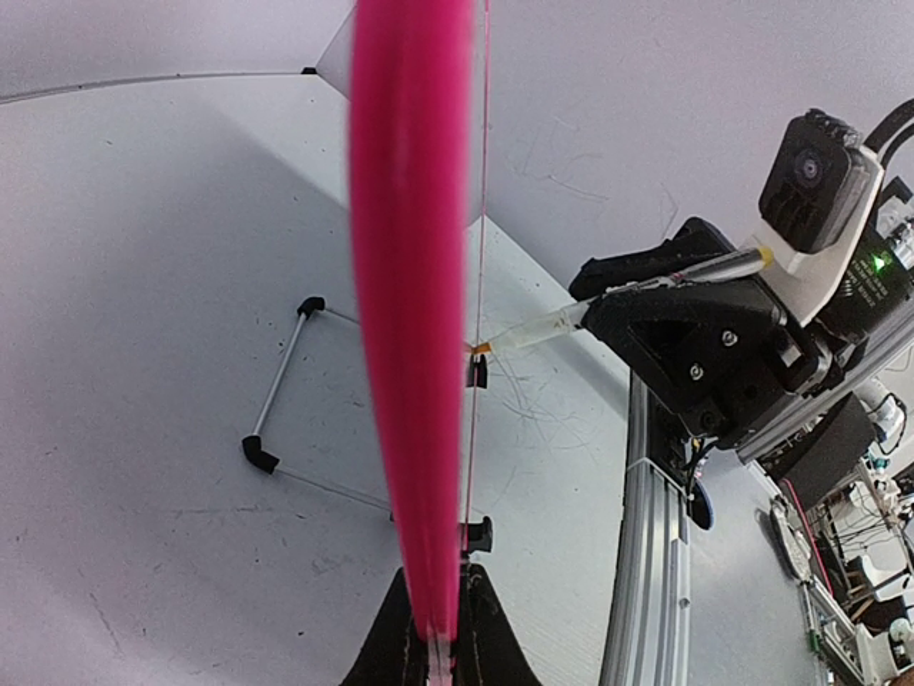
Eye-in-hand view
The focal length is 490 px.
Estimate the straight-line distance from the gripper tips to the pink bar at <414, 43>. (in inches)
Around 3.8in to the pink bar at <414, 43>.
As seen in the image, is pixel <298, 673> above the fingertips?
No.
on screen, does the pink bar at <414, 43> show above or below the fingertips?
In the picture, the pink bar at <414, 43> is above the fingertips.
